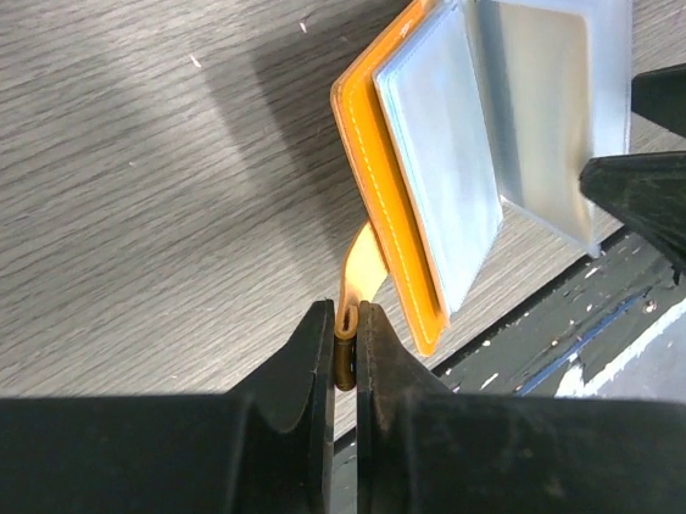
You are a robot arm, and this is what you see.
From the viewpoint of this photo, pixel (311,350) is 4.1 inches away.
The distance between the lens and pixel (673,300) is 15.6 inches.
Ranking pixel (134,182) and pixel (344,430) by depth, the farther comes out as pixel (344,430).
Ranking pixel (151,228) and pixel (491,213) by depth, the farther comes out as pixel (491,213).
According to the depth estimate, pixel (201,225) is 6.4 inches from the camera.
